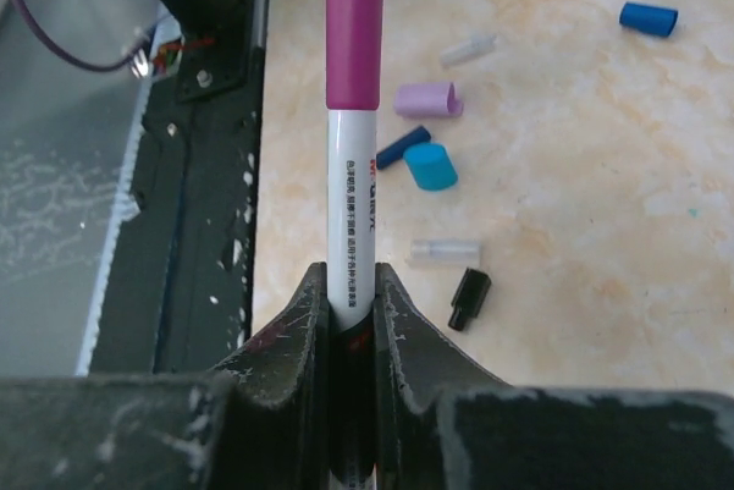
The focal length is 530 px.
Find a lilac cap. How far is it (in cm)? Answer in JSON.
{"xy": [426, 100], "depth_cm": 34.9}
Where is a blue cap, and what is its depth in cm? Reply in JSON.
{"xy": [426, 159], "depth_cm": 31.0}
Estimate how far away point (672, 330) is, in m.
0.247
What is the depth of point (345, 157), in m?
0.106
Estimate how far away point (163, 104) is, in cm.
47.1
